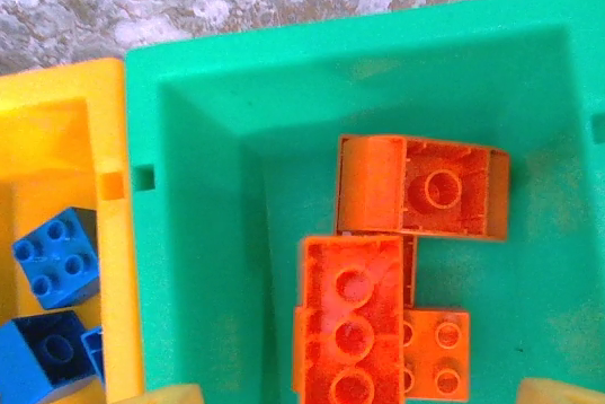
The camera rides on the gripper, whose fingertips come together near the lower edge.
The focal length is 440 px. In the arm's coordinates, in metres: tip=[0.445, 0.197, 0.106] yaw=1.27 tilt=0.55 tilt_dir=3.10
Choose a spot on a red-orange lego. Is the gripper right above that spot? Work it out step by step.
Red-orange lego: at (349, 319)
Where the gripper would land: (381, 362)
Offset right in the picture: about -0.009 m
Offset up in the picture: about 0.013 m
Picture right, in the arm's axes = (cos(yaw), sin(yaw)) = (cos(1.27), sin(1.27)) = (0.296, 0.955)
Picture up, in the arm's axes = (-sin(yaw), cos(yaw)) = (-0.955, 0.296)
Move = offset right * picture right + offset up * picture up = -0.009 * (0.296, 0.955) + 0.013 * (-0.955, 0.296) = (-0.015, -0.005) m
New position = tip + move = (0.445, 0.197) + (-0.015, -0.005) = (0.430, 0.192) m
Distance to move = sqrt((-0.015)^2 + (-0.005)^2) = 0.016 m
Lined up (within 0.02 m)? 0.016 < 0.02, so yes
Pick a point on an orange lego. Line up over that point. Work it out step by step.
Orange lego: at (402, 184)
Where the gripper would land: (381, 362)
Offset right in the picture: about 0.008 m
Offset up in the picture: about 0.055 m
Picture right, in the arm's axes = (cos(yaw), sin(yaw)) = (cos(1.27), sin(1.27)) = (0.296, 0.955)
Picture up, in the arm's axes = (-sin(yaw), cos(yaw)) = (-0.955, 0.296)
Move = offset right * picture right + offset up * picture up = 0.008 * (0.296, 0.955) + 0.055 * (-0.955, 0.296) = (-0.050, 0.024) m
New position = tip + move = (0.445, 0.197) + (-0.050, 0.024) = (0.395, 0.221) m
Distance to move = sqrt((-0.050)^2 + 0.024^2) = 0.055 m
Lined up before moving (within 0.02 m)? 0.055 >= 0.02, so no
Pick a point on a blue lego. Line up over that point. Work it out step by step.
Blue lego: at (56, 255)
Where the gripper would land: (381, 362)
Offset right in the picture: about -0.132 m
Offset up in the picture: about 0.038 m
Picture right, in the arm's axes = (cos(yaw), sin(yaw)) = (cos(1.27), sin(1.27)) = (0.296, 0.955)
Picture up, in the arm's axes = (-sin(yaw), cos(yaw)) = (-0.955, 0.296)
Move = offset right * picture right + offset up * picture up = -0.132 * (0.296, 0.955) + 0.038 * (-0.955, 0.296) = (-0.075, -0.115) m
New position = tip + move = (0.445, 0.197) + (-0.075, -0.115) = (0.370, 0.082) m
Distance to move = sqrt((-0.075)^2 + (-0.115)^2) = 0.137 m
Lined up before moving (within 0.02 m)? 0.137 >= 0.02, so no
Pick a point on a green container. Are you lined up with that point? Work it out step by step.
Green container: at (239, 116)
Where the gripper would land: (381, 362)
Offset right in the picture: about -0.042 m
Offset up in the picture: about 0.078 m
Picture right, in the arm's axes = (cos(yaw), sin(yaw)) = (cos(1.27), sin(1.27)) = (0.296, 0.955)
Picture up, in the arm's axes = (-sin(yaw), cos(yaw)) = (-0.955, 0.296)
Move = offset right * picture right + offset up * picture up = -0.042 * (0.296, 0.955) + 0.078 * (-0.955, 0.296) = (-0.087, -0.017) m
New position = tip + move = (0.445, 0.197) + (-0.087, -0.017) = (0.358, 0.180) m
Distance to move = sqrt((-0.087)^2 + (-0.017)^2) = 0.089 m
Lined up (within 0.02 m)? 0.089 >= 0.02, so no
